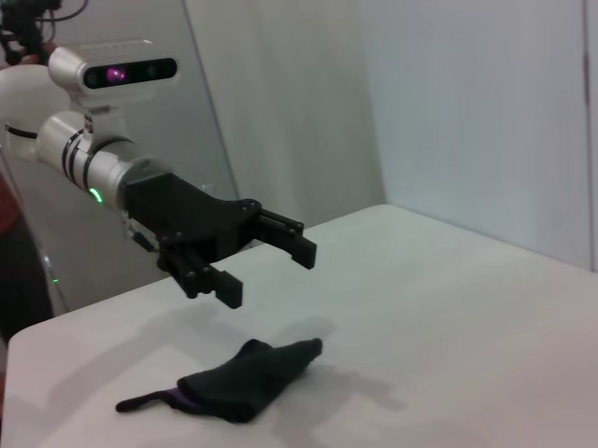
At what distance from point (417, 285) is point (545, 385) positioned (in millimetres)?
210

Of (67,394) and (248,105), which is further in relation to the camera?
(248,105)

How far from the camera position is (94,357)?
24.46 inches

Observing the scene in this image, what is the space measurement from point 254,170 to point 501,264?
1283mm

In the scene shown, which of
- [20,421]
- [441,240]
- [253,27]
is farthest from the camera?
[253,27]

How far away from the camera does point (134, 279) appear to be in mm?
1957

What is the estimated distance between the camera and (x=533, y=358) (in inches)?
19.18

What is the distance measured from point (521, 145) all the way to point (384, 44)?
0.267m

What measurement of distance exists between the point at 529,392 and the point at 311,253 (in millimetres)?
205

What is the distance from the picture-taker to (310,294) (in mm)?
668

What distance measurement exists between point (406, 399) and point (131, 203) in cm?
27.0

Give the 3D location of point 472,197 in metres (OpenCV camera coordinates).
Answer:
(0.214, -0.036, 0.729)

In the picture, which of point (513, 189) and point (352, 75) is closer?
point (513, 189)

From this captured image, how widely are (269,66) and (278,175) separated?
0.329m

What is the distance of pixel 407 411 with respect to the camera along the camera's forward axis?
1.484 feet

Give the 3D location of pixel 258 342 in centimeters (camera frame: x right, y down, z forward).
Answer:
(-4.6, 11.3, 54.9)

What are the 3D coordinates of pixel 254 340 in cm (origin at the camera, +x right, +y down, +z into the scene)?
(-5.0, 11.2, 55.5)

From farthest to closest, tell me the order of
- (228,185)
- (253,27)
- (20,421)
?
(228,185) > (253,27) > (20,421)

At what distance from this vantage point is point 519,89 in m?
0.608

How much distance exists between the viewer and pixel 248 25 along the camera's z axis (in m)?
1.543

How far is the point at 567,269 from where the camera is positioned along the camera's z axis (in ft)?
2.015

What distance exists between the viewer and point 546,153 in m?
0.602

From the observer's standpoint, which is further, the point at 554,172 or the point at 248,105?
the point at 248,105
